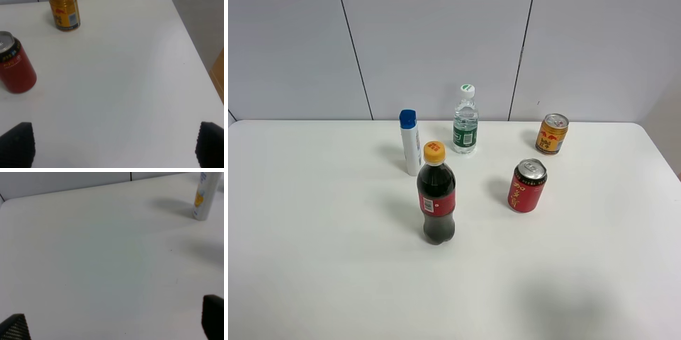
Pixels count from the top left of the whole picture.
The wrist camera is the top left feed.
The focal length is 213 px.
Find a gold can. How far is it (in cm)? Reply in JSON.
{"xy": [64, 14], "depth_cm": 50.0}
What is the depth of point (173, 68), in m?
0.470
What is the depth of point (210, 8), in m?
0.756
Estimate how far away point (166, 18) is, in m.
0.576
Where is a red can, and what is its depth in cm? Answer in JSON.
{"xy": [14, 64], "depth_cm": 37.2}
